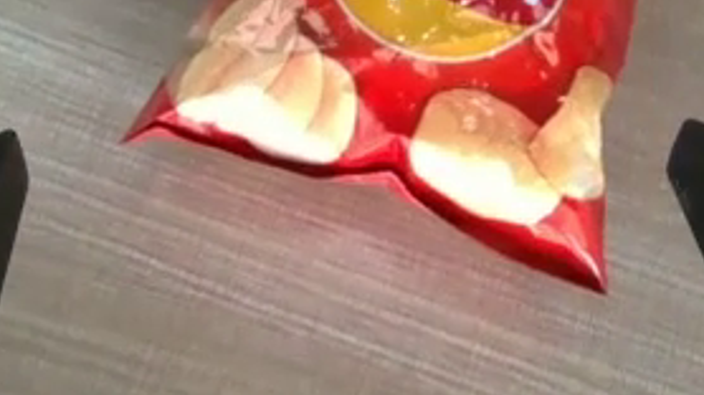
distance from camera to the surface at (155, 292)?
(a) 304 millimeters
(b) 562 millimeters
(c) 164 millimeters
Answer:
(a) 304 millimeters
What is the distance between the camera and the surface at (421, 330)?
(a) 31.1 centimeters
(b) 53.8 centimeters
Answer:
(a) 31.1 centimeters
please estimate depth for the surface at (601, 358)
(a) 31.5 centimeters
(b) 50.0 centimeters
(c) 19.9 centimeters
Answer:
(a) 31.5 centimeters
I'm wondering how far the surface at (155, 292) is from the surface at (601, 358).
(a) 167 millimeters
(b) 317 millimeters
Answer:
(a) 167 millimeters
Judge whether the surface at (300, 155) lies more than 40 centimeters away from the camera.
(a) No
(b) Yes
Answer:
(a) No
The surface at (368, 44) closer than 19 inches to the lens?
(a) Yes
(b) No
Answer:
(a) Yes
